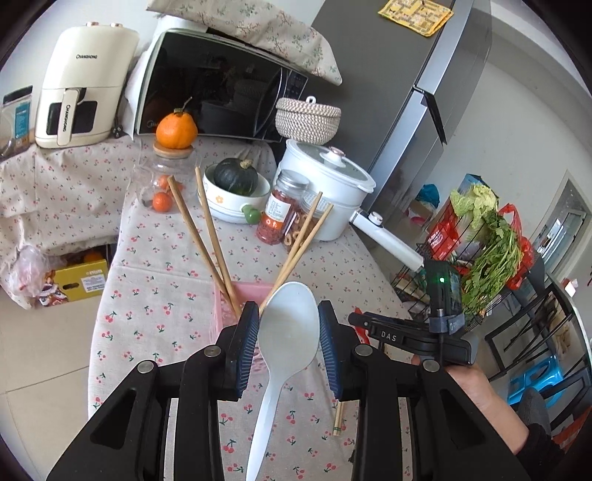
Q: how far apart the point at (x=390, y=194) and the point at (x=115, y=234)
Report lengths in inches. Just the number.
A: 37.0
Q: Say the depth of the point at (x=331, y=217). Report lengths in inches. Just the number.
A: 19.3
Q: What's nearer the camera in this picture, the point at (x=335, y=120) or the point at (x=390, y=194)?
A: point at (x=335, y=120)
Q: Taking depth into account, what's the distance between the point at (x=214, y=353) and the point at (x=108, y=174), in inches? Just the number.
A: 22.8
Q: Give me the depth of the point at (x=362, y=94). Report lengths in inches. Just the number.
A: 24.3
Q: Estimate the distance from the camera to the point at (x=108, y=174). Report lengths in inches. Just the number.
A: 15.9
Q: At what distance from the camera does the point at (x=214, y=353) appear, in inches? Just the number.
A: 2.7
